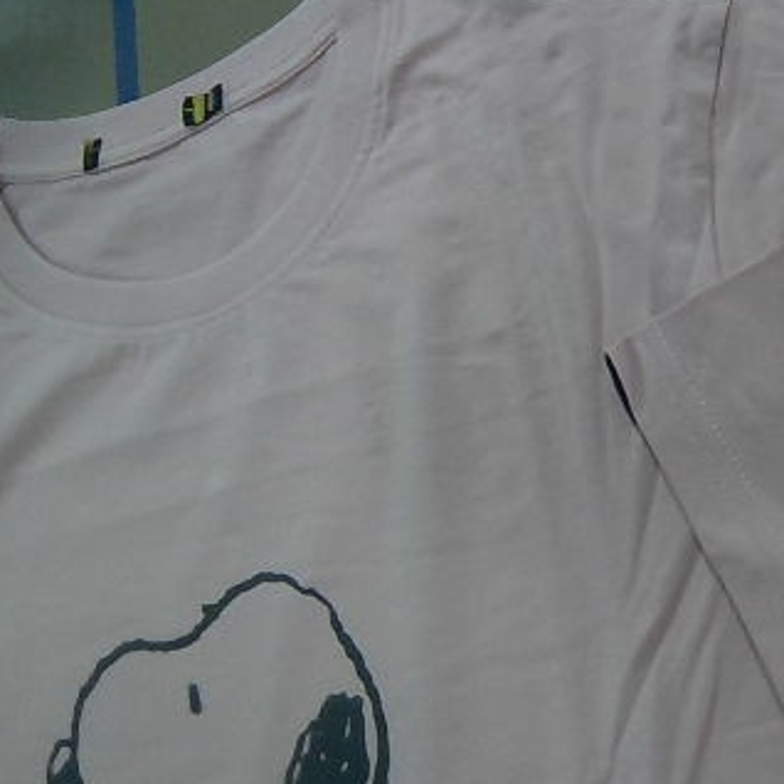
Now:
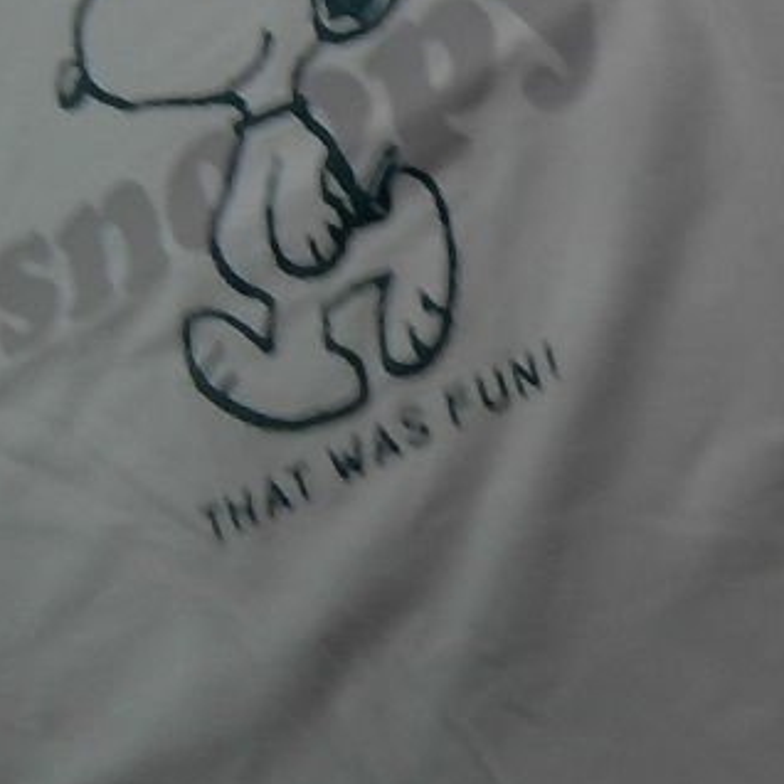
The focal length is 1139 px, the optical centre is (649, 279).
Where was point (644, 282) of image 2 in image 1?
out of view
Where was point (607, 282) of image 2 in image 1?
out of view
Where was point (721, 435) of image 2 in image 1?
out of view
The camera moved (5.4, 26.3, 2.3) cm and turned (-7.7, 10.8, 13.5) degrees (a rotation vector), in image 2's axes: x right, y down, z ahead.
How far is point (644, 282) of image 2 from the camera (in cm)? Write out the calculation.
In image 1: out of view, so can't triangulate
Depth: about 24.2 cm
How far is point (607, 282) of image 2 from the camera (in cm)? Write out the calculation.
In image 1: out of view, so can't triangulate
Depth: about 24.4 cm
